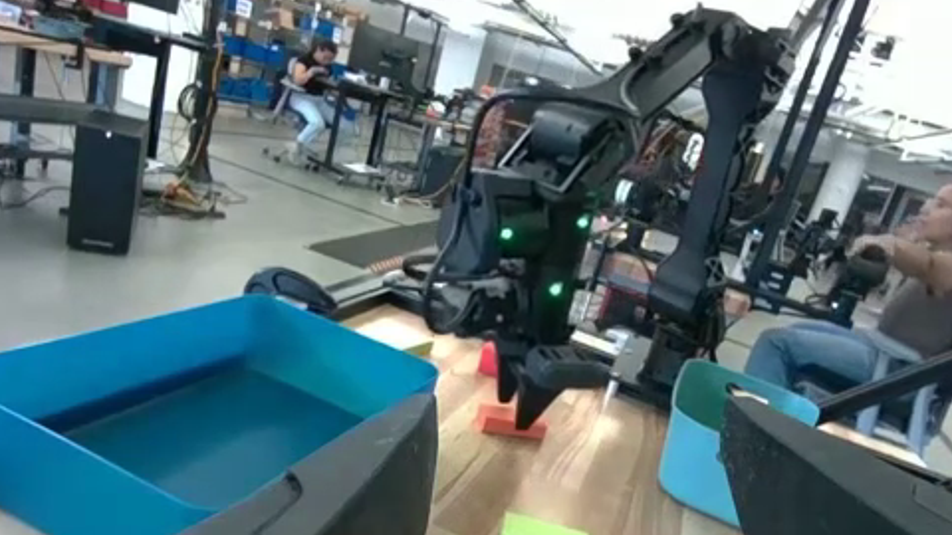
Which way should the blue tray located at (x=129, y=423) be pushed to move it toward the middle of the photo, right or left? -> right
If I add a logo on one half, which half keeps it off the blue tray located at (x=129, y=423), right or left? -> right
